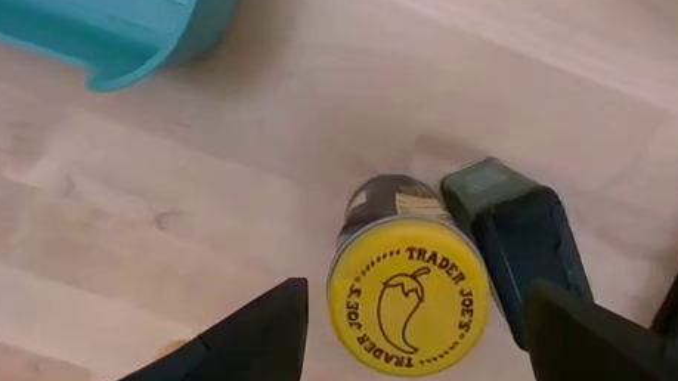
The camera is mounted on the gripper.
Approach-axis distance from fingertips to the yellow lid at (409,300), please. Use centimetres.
2.4 centimetres.
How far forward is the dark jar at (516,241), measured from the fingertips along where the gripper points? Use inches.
2.1 inches.
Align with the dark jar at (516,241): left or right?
Right.
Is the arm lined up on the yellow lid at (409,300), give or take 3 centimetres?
Yes.
